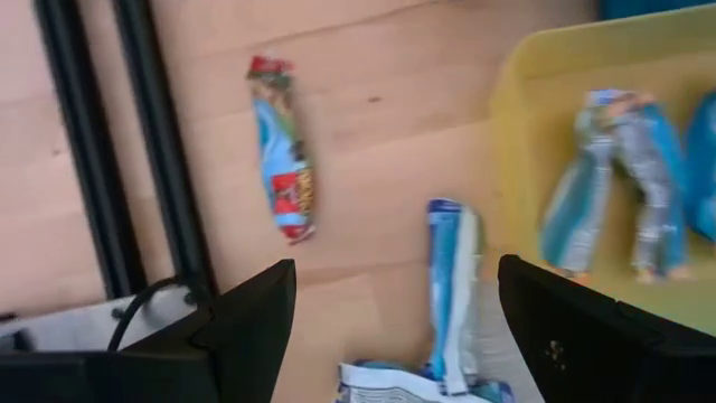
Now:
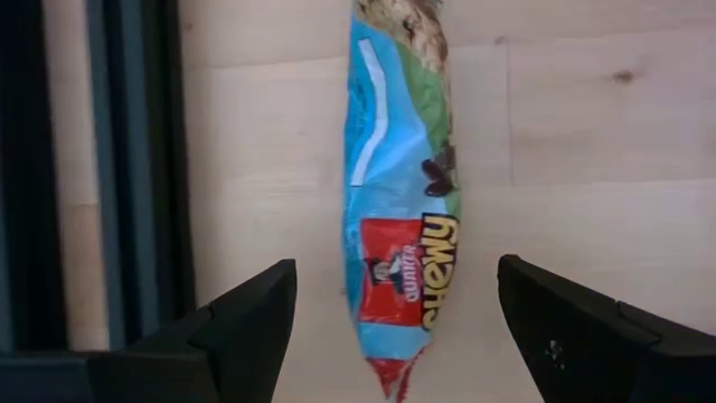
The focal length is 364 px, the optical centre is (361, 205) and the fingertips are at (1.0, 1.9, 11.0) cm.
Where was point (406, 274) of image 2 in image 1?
[292, 193]
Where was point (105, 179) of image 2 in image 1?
[157, 182]
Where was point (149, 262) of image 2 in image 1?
[183, 218]
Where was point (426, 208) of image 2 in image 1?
[296, 167]
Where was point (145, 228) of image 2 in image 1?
[179, 202]
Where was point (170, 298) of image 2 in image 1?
[195, 233]
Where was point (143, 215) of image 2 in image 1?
[177, 196]
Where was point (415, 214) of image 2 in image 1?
[292, 170]
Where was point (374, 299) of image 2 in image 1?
[279, 204]
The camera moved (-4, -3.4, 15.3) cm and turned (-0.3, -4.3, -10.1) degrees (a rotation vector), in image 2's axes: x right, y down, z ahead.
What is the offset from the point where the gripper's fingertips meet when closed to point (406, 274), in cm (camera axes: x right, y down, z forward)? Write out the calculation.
Match in image 1: (292, 193)
Lens distortion: small
Without the rotation = (292, 193) rotated by (0.3, 4.3, 10.1) degrees = (323, 182)
Shift in y = 182 - 274 = -92 px
Pixels from centre = 182 - 205 = -23 px
Depth = (focal length * move down - pixels from centre * move ahead) / shift = (364 * (-3.4) - (-23) * 15.3) / (-92) = (-1237.6 - (-351.9)) / (-92) = -885.7 / (-92) = 9.6 cm
Right of the camera = (x - centre x) * depth / focal length = (406 - 361) * 9.6 / 364 = 1.2 cm
Down from the camera = (y - centre y) * depth / focal length = (274 - 205) * 9.6 / 364 = 1.8 cm
From the fingertips = (right, down, depth) - fingertips = (1.2, 1.8, 9.6) - (1.0, 1.9, 11.0) = (0.2, -0.1, -1.4) cm
Between the fingers? yes
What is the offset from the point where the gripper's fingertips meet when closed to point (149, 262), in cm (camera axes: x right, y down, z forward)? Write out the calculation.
Match in image 1: (183, 218)
Lens distortion: small
Without the rotation = (183, 218) rotated by (0.3, 4.3, 10.1) degrees = (216, 188)
Shift in y = 188 - 262 = -74 px
Pixels from centre = 188 - 205 = -17 px
Depth = (focal length * move down - pixels from centre * move ahead) / shift = (364 * (-3.4) - (-17) * 15.3) / (-74) = (-1237.6 - (-260.1)) / (-74) = -977.5 / (-74) = 13.2 cm
Right of the camera = (x - centre x) * depth / focal length = (149 - 361) * 13.2 / 364 = -7.7 cm
Down from the camera = (y - centre y) * depth / focal length = (262 - 205) * 13.2 / 364 = 2.1 cm
From the fingertips = (right, down, depth) - fingertips = (-7.7, 2.1, 13.2) - (1.0, 1.9, 11.0) = (-8.7, 0.2, 2.2) cm
Between the fingers? no
